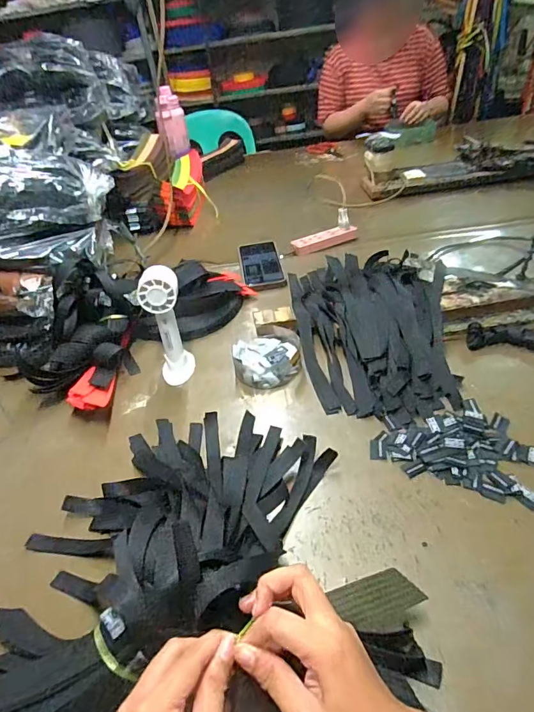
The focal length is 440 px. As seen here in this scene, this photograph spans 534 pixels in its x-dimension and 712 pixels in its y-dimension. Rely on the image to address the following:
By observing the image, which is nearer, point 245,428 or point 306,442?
point 306,442

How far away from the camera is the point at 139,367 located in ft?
2.243

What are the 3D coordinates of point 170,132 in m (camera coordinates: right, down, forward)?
(-0.300, -0.698, 1.372)

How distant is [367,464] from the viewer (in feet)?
1.665

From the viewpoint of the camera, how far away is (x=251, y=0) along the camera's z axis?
2.271 m

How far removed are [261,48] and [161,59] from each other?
1.865ft

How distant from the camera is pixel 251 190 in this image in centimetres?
130.3

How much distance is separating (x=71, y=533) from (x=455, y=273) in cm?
66.2

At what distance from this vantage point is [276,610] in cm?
29.2

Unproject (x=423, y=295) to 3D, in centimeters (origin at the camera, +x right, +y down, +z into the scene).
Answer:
(23.9, -9.2, 67.1)

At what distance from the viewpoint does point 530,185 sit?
1068mm

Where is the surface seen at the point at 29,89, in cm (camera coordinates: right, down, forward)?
(-53.5, -59.8, 98.7)

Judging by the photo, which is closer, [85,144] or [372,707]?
[372,707]

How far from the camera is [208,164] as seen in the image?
1478 millimetres

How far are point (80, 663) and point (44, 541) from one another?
149 mm

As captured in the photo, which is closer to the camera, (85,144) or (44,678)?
(44,678)

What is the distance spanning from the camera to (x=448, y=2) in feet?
7.218

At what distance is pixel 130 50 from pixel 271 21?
763 millimetres

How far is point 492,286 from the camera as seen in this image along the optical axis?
69.0 cm

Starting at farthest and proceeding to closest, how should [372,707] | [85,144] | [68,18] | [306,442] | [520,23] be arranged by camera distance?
[68,18]
[520,23]
[85,144]
[306,442]
[372,707]

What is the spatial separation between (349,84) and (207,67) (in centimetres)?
104.2

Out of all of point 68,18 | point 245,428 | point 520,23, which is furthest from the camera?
point 68,18

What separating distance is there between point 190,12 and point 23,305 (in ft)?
7.318
